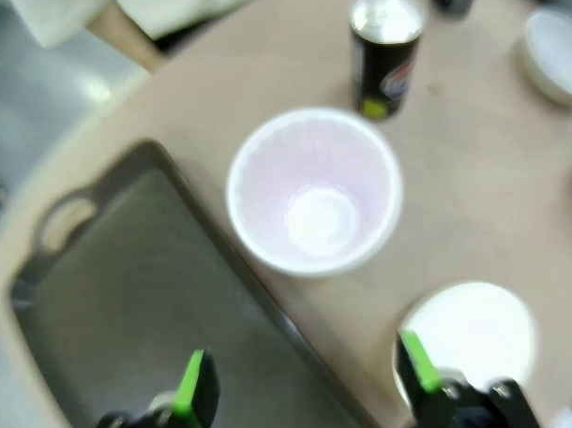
1. Estimate, in the real 3D scene, the distance from pixel (462, 137) to pixel (299, 46). Measure in inches.
about 8 inches
2. how far away is pixel (103, 202) from the camera in this shot
Measure in inches.
about 12 inches
3. Report the point-to-point distance between pixel (103, 202) and pixel (356, 305). Measure in inches.
about 10 inches
4. Depth of pixel (233, 423) from the viewer? Measure in inches.
about 10 inches
